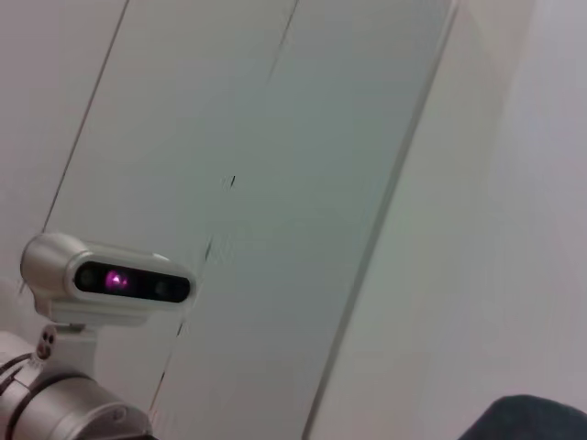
**What's the 3D distance the spot at (x=239, y=38) to the spot at (x=137, y=352)? A rough figure will do.**
68 cm

**Depth of the spot at (x=264, y=55) from the viewer? A rough figure will do.**
116 cm

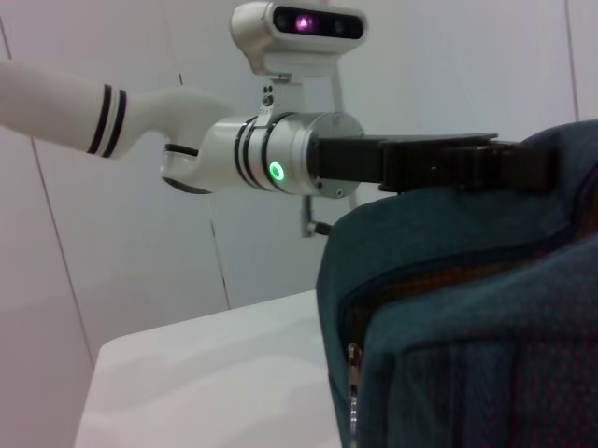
**What's the 3D distance the spot at (x=508, y=124) to the spot at (x=177, y=204)? A rough figure will do.**
77 cm

**Depth of the spot at (x=508, y=124) from the viewer? A rough figure will do.**
74 cm

